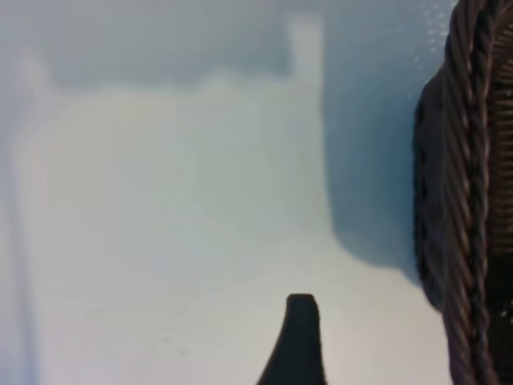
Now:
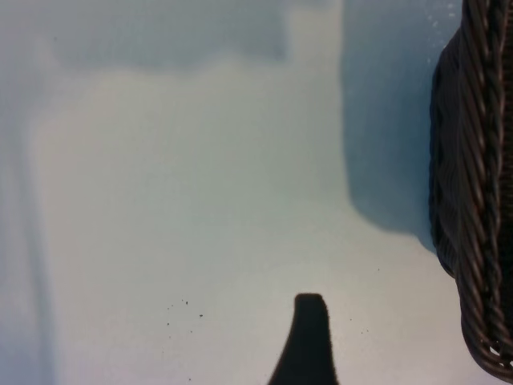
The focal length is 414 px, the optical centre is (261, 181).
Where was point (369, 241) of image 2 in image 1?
[353, 277]
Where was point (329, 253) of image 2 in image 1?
[313, 289]
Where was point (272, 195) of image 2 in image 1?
[254, 230]
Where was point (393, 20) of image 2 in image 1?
[375, 55]
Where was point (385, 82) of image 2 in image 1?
[368, 116]
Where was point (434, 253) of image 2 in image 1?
[419, 288]
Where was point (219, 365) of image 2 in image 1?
out of view
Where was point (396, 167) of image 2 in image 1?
[379, 201]
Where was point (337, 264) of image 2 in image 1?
[320, 301]
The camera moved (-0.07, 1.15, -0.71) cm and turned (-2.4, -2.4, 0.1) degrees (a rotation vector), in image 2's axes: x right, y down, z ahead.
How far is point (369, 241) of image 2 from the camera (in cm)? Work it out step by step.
In image 1: (353, 277)
Lens distortion: small
Without the rotation = (353, 277) rotated by (2.4, 2.4, -0.1) degrees = (371, 260)
Parallax in y = 260 − 241 = 19 px
Pixels from centre = 260 − 181 = 79 px
Depth = (focal length × move down − pixels from centre × move ahead) ÷ parallax = (414 × 1.15 − 79 × (-0.71)) ÷ 19 = (476.1 − (-56.09)) ÷ 19 = 532.19 ÷ 19 = 28.0 cm
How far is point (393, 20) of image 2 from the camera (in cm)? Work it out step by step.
In image 1: (375, 55)
Lens distortion: small
Without the rotation = (375, 55) rotated by (2.4, 2.4, -0.1) degrees = (395, 34)
Parallax in y = 34 − 20 = 14 px
Pixels from centre = 34 − 181 = -147 px
Depth = (focal length × move down − pixels from centre × move ahead) ÷ parallax = (414 × 1.15 − (-147) × (-0.71)) ÷ 14 = (476.1 − 104.37) ÷ 14 = 371.73 ÷ 14 = 26.6 cm
